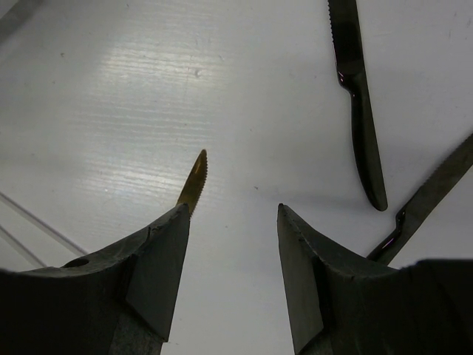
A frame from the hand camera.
If a vertical line is drawn on the image halfway between the black knife at (360, 111) and the gold-bladed knife at (194, 177), is the gold-bladed knife at (194, 177) to its right or left? -> left
From the camera's view, a person staring at the gold-bladed knife at (194, 177) hears 'look at the black knife at (360, 111)'. Which way do they turn, left or right? -> right
